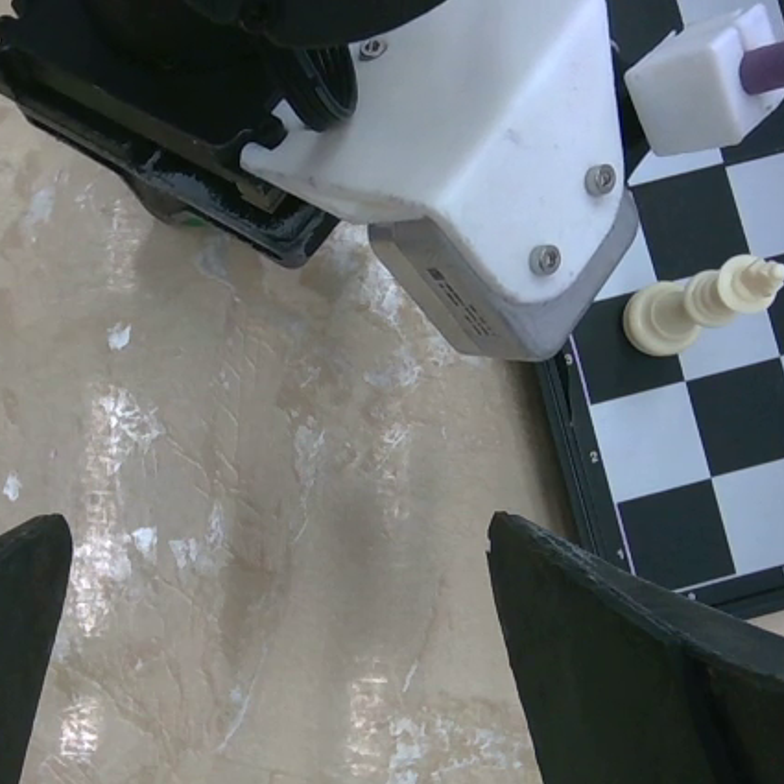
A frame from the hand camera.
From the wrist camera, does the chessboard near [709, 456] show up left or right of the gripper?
Right.
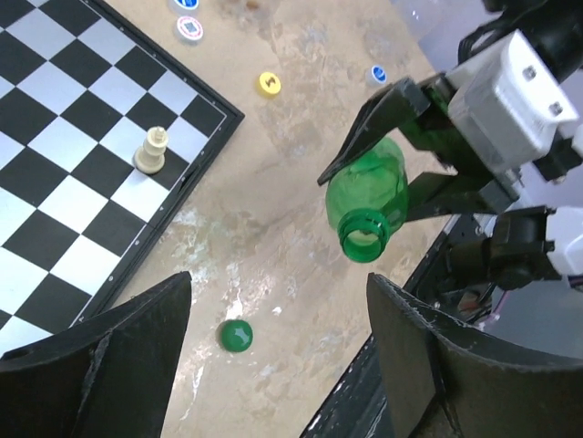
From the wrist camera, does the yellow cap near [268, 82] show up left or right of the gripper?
Left.
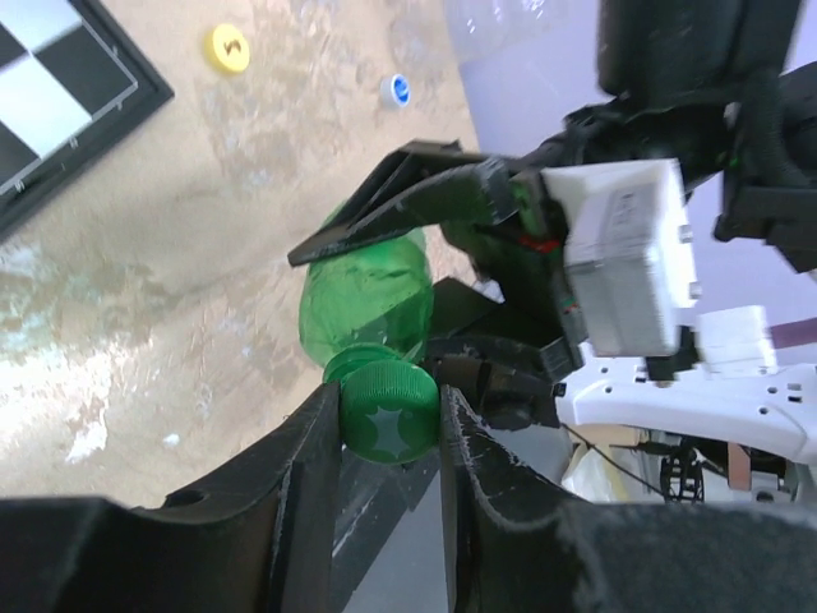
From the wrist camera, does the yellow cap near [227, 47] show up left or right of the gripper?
Left.
